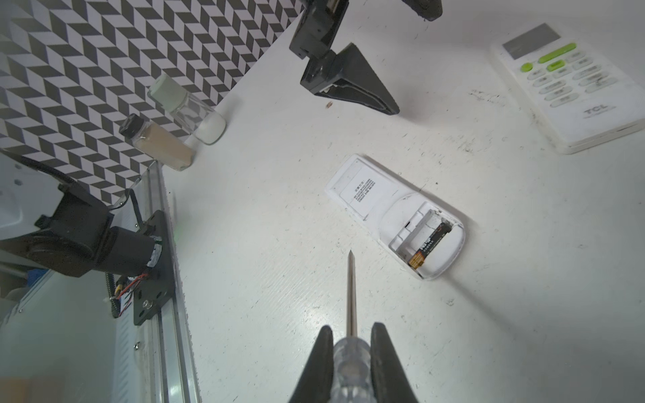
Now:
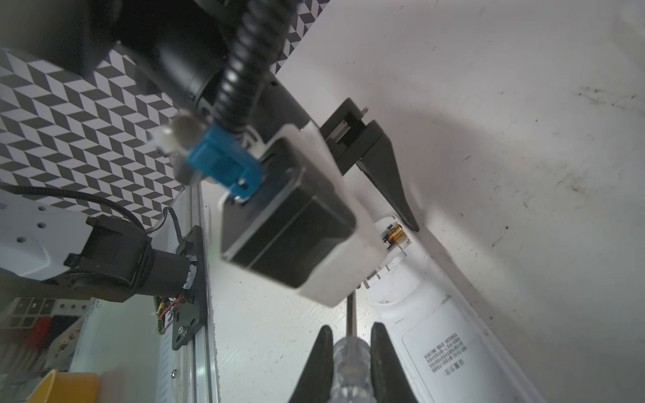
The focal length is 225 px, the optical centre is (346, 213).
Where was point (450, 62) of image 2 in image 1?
[394, 71]
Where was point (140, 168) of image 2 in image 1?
[87, 154]
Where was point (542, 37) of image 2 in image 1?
[452, 58]
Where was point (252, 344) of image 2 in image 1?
[228, 299]
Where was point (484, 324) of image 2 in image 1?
[414, 239]
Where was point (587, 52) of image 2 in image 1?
[476, 69]
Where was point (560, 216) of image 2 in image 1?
[459, 167]
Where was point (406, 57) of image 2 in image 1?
hidden
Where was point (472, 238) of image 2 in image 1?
[407, 187]
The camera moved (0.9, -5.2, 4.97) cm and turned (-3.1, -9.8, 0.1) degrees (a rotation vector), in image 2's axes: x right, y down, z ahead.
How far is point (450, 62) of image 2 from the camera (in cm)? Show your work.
Same point in image 1: (394, 71)
Lens distortion: small, but non-square pixels can throw off triangulation
Depth ≈ 22.6 cm
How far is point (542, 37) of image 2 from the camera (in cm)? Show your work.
Same point in image 1: (452, 58)
Lens distortion: small, but non-square pixels can throw off triangulation
Depth ≈ 18.2 cm
